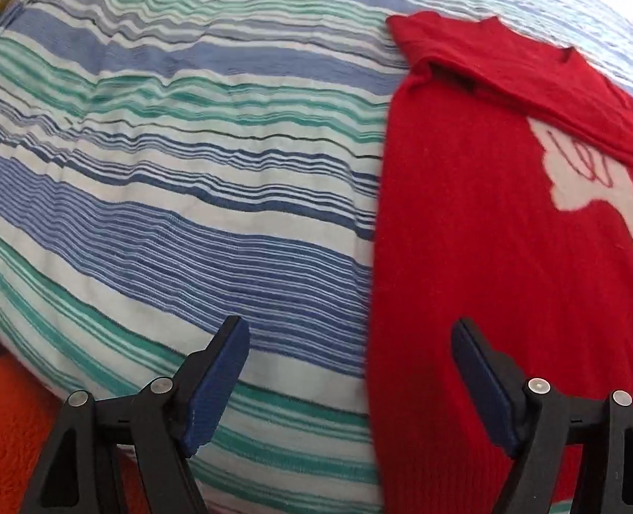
Q: Which is closer: point x=480, y=17, point x=269, y=107?
A: Point x=269, y=107
Q: How far does point x=276, y=404 lie from the point of view of this shot? Roughly is fine.
A: 115 millimetres
Q: Which one is less deep in the scene, point x=582, y=53 or point x=460, y=226?
A: Point x=460, y=226
Q: Check if point x=589, y=242 is closer to camera than point x=492, y=28.
A: Yes
